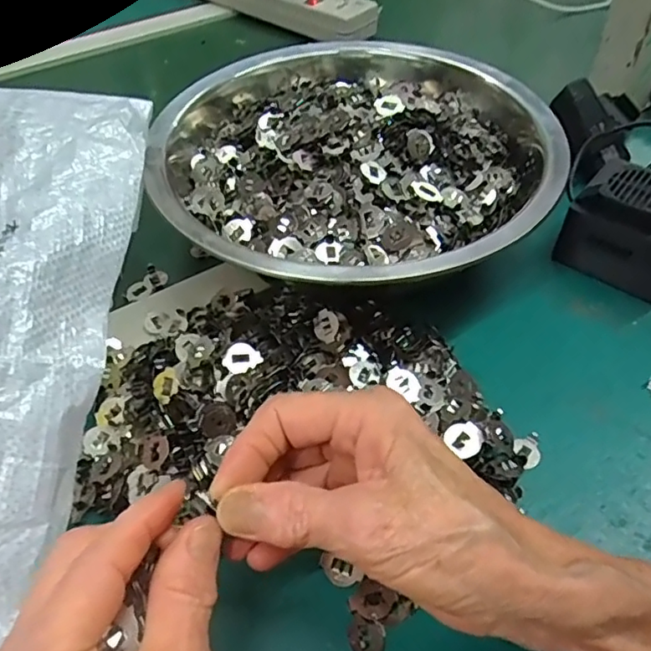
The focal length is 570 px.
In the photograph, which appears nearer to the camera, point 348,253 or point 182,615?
point 182,615

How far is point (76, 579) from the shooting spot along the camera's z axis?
17.3cm

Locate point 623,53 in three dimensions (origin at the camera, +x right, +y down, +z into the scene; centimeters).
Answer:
(24.5, -22.4, 47.1)

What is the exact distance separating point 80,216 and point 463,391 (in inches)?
8.33

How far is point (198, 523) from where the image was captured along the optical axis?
20.3 centimetres

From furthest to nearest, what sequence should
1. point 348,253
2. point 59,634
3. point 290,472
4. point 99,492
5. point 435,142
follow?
point 435,142 → point 348,253 → point 99,492 → point 290,472 → point 59,634

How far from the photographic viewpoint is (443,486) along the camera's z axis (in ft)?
0.617

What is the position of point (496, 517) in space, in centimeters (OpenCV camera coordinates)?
(5.5, 6.2, 18.5)

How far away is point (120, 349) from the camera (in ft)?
1.138

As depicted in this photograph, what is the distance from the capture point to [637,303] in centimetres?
36.5

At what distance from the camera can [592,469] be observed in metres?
0.293

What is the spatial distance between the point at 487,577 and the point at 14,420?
17.5 centimetres

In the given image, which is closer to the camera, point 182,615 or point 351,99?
point 182,615

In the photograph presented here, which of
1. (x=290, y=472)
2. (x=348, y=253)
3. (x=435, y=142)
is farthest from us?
(x=435, y=142)

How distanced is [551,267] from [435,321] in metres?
0.098

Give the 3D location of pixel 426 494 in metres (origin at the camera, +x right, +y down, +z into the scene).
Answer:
(0.033, 0.055, 0.186)

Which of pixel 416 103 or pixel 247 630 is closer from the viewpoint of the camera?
pixel 247 630

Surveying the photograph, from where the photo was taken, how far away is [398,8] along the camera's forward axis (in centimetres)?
78.0

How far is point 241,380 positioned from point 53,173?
0.132m

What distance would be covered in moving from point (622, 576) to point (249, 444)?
0.438 feet

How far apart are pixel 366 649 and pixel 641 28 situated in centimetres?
48.3

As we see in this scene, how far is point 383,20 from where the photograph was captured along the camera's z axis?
2.629 feet

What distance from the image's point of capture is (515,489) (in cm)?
28.3
